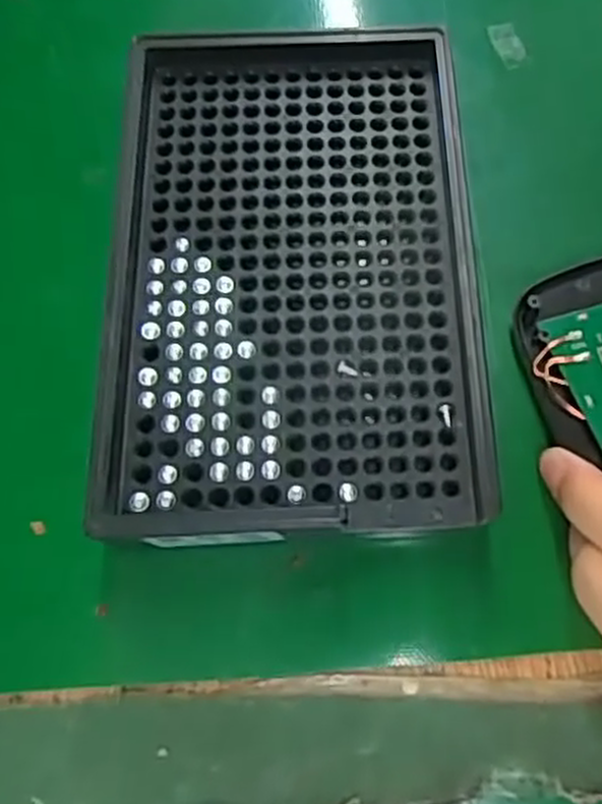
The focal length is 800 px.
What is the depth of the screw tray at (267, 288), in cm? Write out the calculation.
Endpoints: (289, 32), (289, 536)
Real size ≈ 13.3 cm
Size in pixels = 536 − 32 = 504 px
Depth = focal length × real size / size in pixels = 800 × 13.3 / 504 = 21.1 cm
